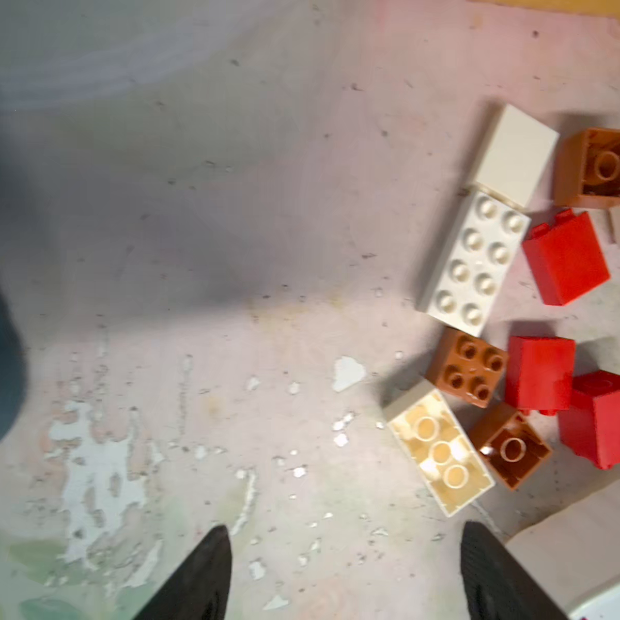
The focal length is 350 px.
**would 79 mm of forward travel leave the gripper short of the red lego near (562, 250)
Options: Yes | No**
Yes

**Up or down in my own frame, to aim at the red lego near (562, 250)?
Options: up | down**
up

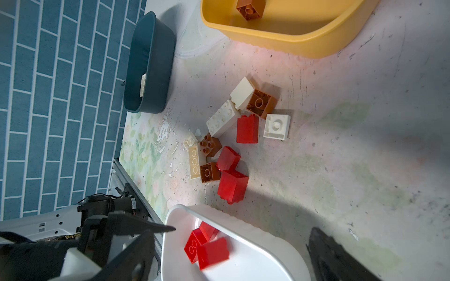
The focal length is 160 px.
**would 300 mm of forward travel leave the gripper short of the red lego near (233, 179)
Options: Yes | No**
No

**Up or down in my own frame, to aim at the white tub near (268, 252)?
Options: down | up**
down

